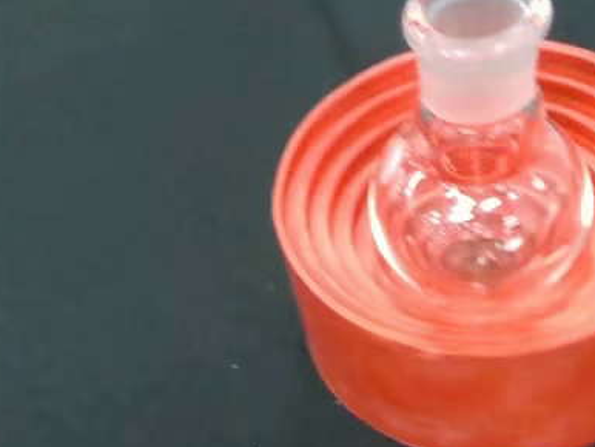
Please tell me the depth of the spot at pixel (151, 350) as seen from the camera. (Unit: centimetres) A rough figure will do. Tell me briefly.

The spot at pixel (151, 350) lies at roughly 26cm from the camera.

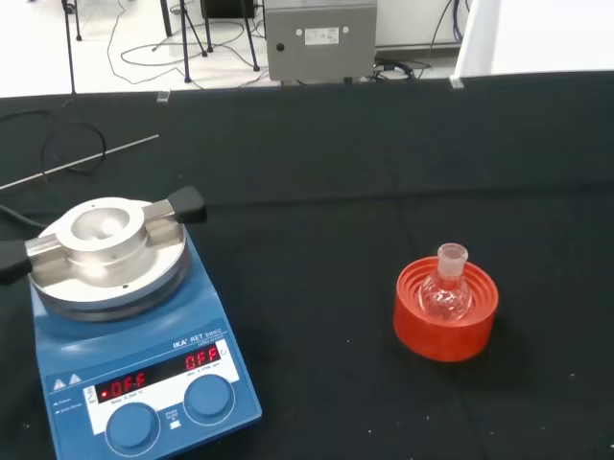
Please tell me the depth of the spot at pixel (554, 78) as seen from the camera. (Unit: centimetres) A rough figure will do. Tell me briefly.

The spot at pixel (554, 78) lies at roughly 101cm from the camera.

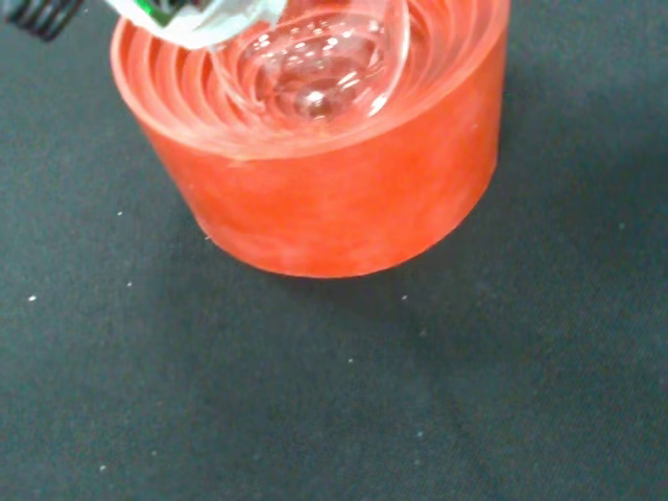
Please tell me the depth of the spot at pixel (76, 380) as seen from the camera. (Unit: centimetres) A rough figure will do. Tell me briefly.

The spot at pixel (76, 380) lies at roughly 16cm from the camera.

